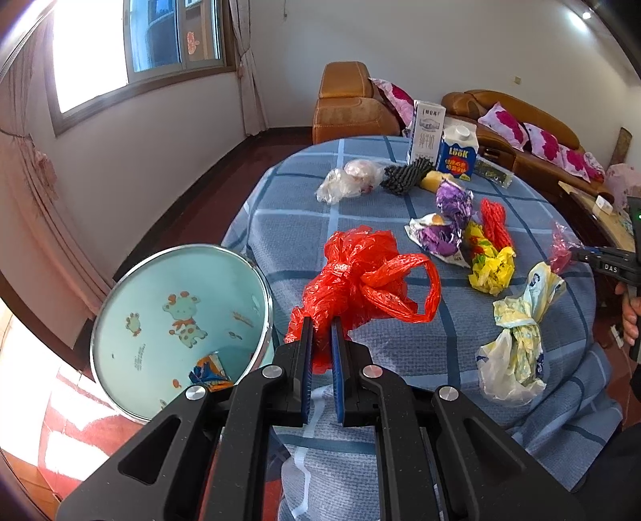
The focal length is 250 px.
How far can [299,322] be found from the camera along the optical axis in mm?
121

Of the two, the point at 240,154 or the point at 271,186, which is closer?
the point at 271,186

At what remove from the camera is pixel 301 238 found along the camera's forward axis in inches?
10.66

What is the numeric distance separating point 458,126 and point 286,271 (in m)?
0.409

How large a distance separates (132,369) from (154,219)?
1.323 m

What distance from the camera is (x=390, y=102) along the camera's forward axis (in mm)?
1236

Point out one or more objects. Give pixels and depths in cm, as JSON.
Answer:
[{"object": "tabletop", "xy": [401, 349], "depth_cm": 16.6}, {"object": "small wrapper", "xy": [210, 375], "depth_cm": 38.1}, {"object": "open teal bin", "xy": [180, 321], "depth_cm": 34.0}, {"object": "red plastic bag", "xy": [361, 281], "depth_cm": 12.8}, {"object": "purple wrapper", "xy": [445, 233], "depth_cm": 22.3}]

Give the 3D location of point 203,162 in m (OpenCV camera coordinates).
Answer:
(-0.914, -0.786, 1.659)

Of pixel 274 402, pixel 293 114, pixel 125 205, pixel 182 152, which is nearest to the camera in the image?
pixel 274 402

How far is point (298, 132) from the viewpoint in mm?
2474

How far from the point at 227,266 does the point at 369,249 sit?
20.7 centimetres

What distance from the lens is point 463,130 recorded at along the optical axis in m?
0.352

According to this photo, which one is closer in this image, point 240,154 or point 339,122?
point 339,122

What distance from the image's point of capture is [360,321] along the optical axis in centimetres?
12.9

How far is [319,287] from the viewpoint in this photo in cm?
12.9

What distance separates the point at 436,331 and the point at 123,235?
1406 mm

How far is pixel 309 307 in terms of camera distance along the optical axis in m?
0.120

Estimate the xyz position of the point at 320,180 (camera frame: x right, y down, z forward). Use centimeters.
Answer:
(-0.1, -12.9, 37.3)
